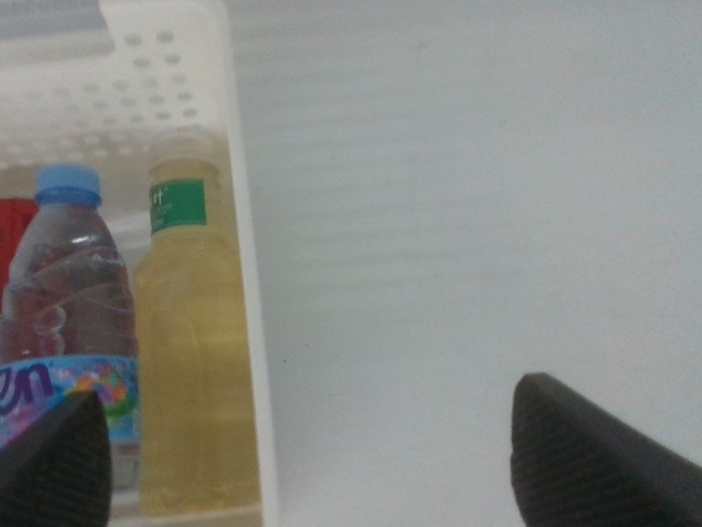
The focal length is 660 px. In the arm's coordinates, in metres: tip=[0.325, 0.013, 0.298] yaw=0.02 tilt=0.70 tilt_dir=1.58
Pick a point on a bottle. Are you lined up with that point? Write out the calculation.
Bottle: at (66, 338)
Going straight down, the gripper lands at: (306, 475)
Error right in the picture ≈ -0.105 m
Error up in the picture ≈ 0.057 m
Picture right, in the arm's axes = (cos(yaw), sin(yaw)) = (cos(0.02), sin(0.02)) = (1.000, 0.020)
Picture up, in the arm's axes = (-sin(yaw), cos(yaw)) = (-0.020, 1.000)
Move = error right * picture right + error up * picture up = -0.105 * (1.000, 0.020) + 0.057 * (-0.020, 1.000) = (-0.106, 0.055) m
Goal = tip + move = (0.325, 0.013) + (-0.106, 0.055) = (0.219, 0.068) m
Length of the move = sqrt((-0.106)^2 + 0.055^2) = 0.119 m
Lined up (within 0.02 m)? 0.119 >= 0.02, so no
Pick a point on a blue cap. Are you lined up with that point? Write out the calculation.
Blue cap: at (66, 182)
Going straight down, the gripper lands at: (306, 475)
Error right in the picture ≈ -0.116 m
Error up in the picture ≈ 0.139 m
Picture right, in the arm's axes = (cos(yaw), sin(yaw)) = (cos(0.02), sin(0.02)) = (1.000, 0.020)
Picture up, in the arm's axes = (-sin(yaw), cos(yaw)) = (-0.020, 1.000)
Move = error right * picture right + error up * picture up = -0.116 * (1.000, 0.020) + 0.139 * (-0.020, 1.000) = (-0.119, 0.137) m
Goal = tip + move = (0.325, 0.013) + (-0.119, 0.137) = (0.206, 0.150) m
Length of the move = sqrt((-0.119)^2 + 0.137^2) = 0.181 m
Lined up (within 0.02 m)? 0.181 >= 0.02, so no
